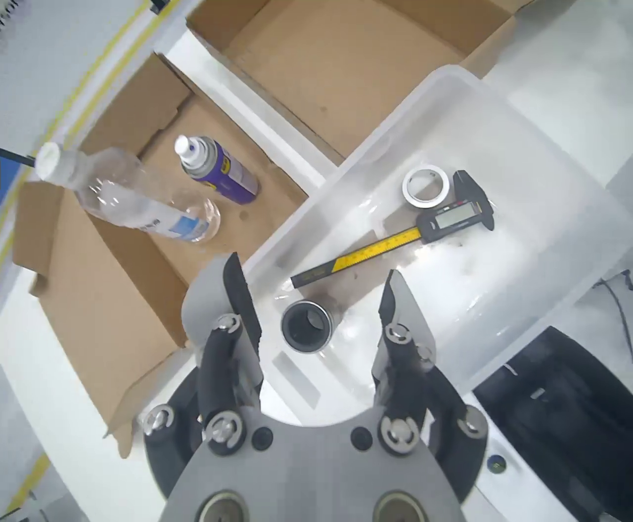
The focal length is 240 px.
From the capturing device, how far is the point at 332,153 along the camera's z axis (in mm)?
291

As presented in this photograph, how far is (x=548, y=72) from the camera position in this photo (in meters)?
0.241

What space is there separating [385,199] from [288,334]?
0.623 feet

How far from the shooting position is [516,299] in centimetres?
24.3

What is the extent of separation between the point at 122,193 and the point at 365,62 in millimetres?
319

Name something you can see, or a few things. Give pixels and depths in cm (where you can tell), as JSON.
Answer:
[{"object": "short metal sleeve", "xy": [308, 327], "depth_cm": 24.4}, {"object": "purple spray can", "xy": [218, 170], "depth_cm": 23.5}, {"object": "flat white ring", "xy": [426, 187]}, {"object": "clear plastic bin", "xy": [519, 162]}, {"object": "digital caliper", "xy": [395, 239], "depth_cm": 26.6}, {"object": "clear bottle", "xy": [133, 196]}]

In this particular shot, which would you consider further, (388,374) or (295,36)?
(295,36)

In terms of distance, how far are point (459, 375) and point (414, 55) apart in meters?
0.363

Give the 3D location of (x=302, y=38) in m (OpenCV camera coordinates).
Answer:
(-0.013, -0.321, 0.309)

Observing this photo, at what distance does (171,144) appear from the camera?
1.144 ft

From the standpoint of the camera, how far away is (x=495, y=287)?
0.821ft

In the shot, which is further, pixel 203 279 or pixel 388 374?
pixel 203 279

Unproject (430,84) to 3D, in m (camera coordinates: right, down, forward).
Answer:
(0.094, -0.149, 0.179)

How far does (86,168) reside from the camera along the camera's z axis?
173 millimetres

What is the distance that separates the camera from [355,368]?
281mm

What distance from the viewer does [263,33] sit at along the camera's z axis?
12.69 inches

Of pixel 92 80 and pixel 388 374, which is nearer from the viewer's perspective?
pixel 388 374

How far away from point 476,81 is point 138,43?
2.335m
